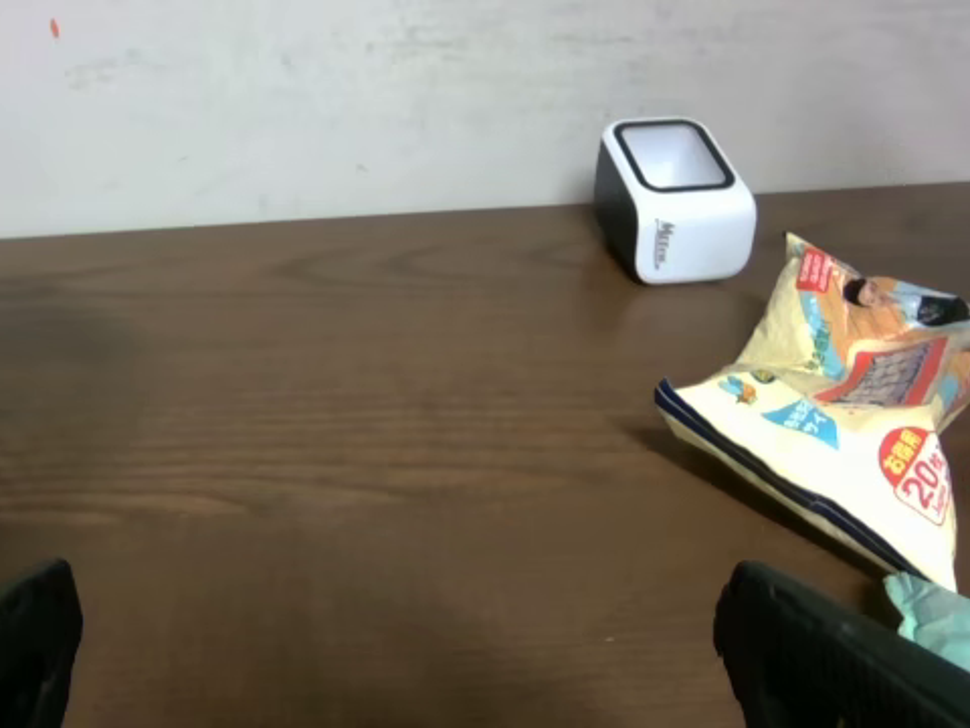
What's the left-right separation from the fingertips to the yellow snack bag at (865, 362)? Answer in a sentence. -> The horizontal offset in the image from the tool tip to the yellow snack bag at (865, 362) is 24.2 cm right.
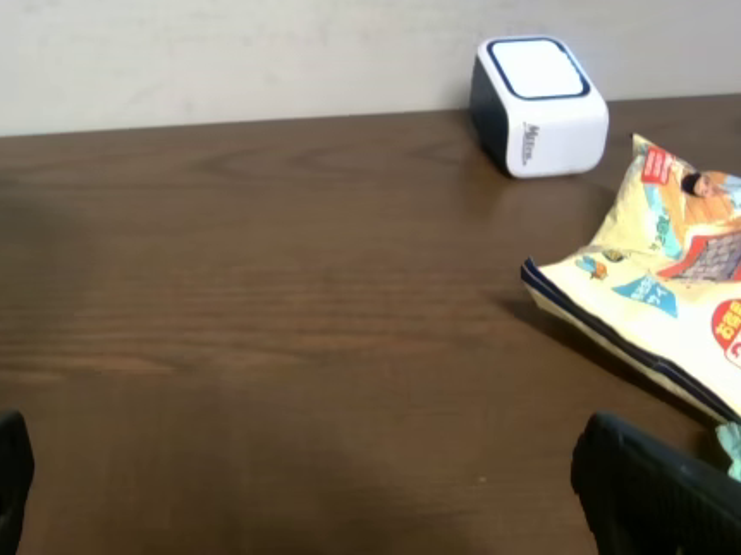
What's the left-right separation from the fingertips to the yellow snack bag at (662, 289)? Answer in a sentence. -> The horizontal offset in the image from the tool tip to the yellow snack bag at (662, 289) is 20.4 cm right.
